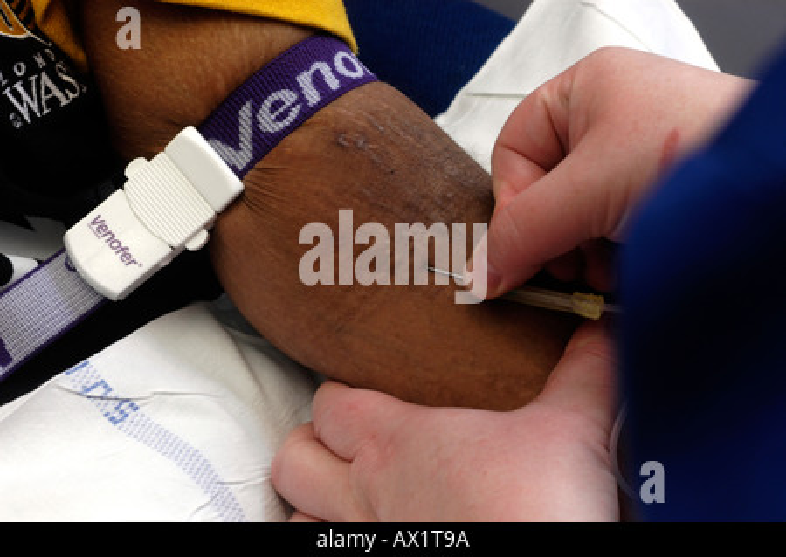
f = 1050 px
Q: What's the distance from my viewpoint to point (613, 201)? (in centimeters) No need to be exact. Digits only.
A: 30
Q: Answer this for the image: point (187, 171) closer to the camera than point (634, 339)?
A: No
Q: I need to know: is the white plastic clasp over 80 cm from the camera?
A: No
